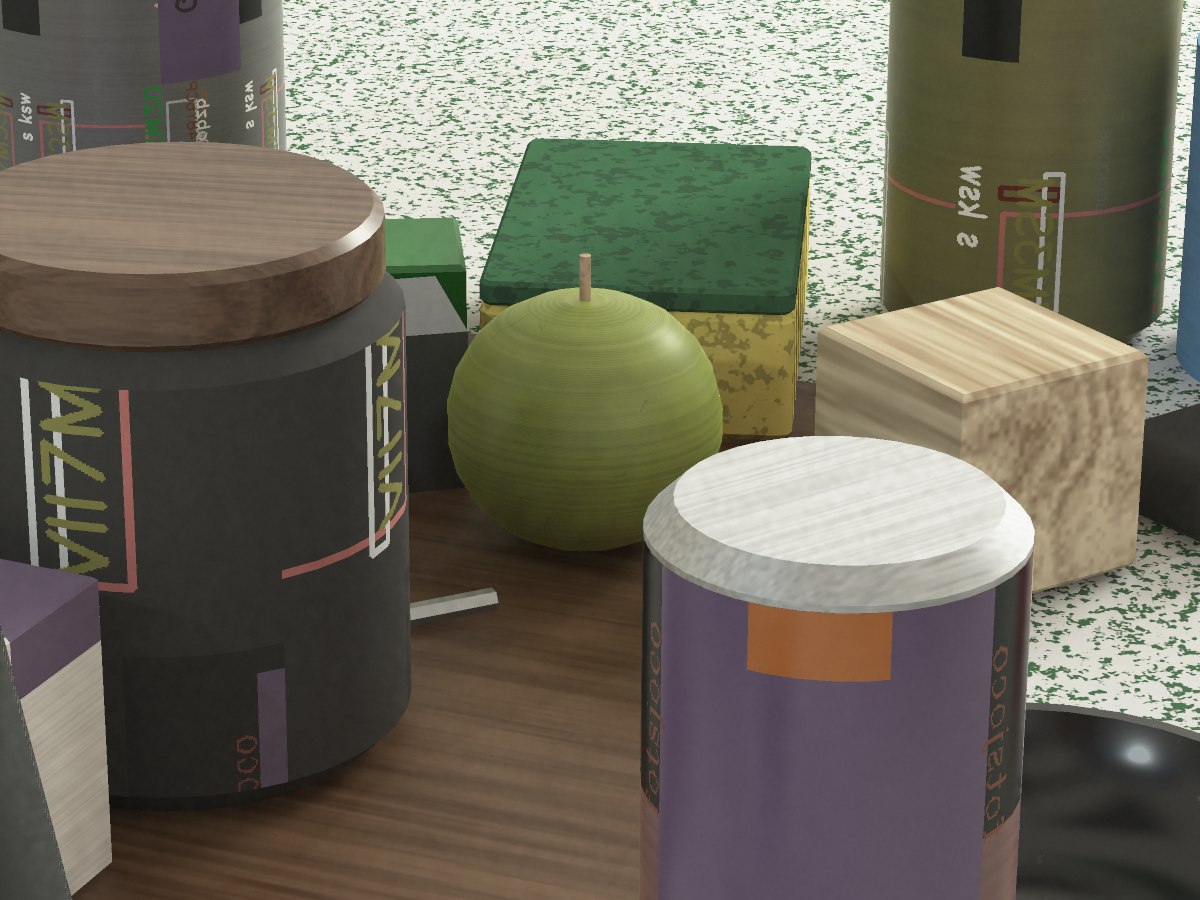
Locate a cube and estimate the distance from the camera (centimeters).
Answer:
[1004, 413], 76.7 centimeters

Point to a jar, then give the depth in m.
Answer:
(213,454), 0.665 m

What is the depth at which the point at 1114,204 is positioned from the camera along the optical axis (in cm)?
90.8

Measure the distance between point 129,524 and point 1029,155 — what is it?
1.019ft

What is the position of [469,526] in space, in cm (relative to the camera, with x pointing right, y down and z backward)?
(-2.9, 1.7, -82.3)

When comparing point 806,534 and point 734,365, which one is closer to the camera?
point 806,534

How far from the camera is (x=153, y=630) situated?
2.218 ft

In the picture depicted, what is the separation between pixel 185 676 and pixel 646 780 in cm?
19.0

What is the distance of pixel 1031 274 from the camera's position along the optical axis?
2.987ft

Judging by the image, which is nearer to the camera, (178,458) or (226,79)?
(178,458)

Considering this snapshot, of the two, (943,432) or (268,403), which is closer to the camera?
(268,403)

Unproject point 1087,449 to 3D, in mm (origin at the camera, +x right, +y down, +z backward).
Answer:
(104, 0, -784)

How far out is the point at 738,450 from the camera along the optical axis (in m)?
0.52

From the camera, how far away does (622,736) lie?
72.7cm

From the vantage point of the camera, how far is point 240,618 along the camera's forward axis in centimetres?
67.8

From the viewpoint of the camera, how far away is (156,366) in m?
0.66

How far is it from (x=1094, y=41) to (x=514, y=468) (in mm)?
201

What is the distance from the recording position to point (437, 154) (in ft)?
3.55

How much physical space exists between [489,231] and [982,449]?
11.01 inches
